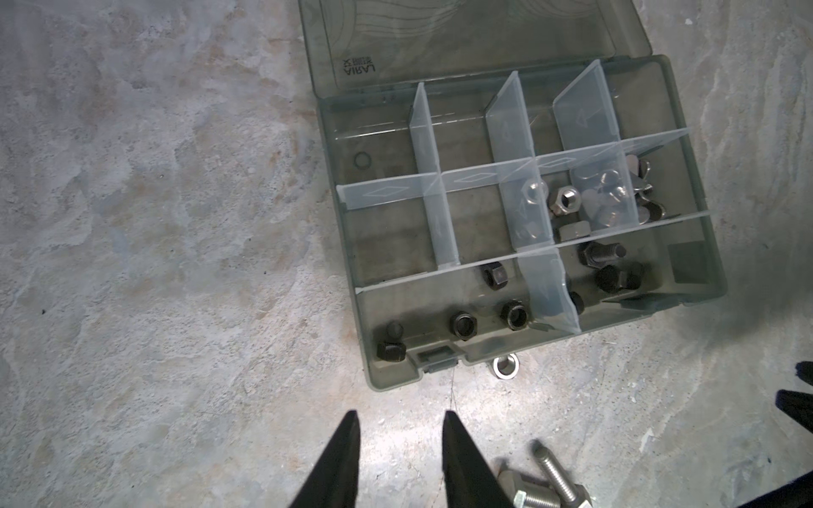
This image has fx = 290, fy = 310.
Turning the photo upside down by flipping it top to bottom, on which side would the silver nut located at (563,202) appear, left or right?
Right.

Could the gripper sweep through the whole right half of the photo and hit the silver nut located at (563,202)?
Yes.

